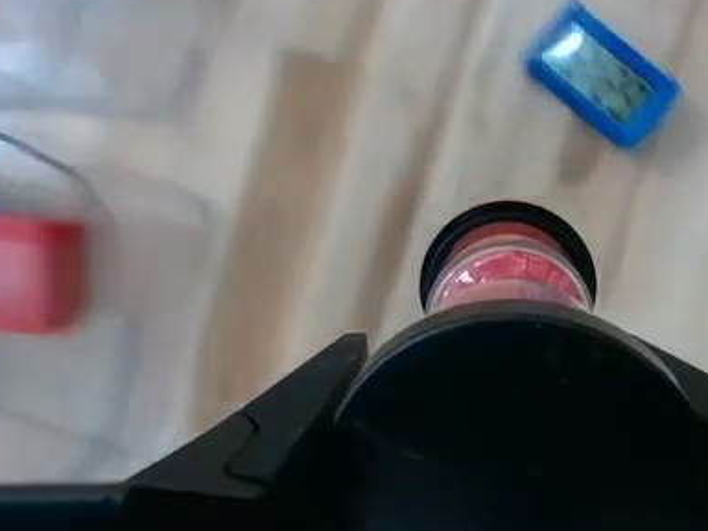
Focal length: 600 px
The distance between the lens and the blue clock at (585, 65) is 264 mm.
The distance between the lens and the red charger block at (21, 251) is 277 mm.
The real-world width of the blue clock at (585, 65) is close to 37 mm.
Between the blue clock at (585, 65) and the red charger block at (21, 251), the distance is 273 mm.
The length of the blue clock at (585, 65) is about 63 mm.
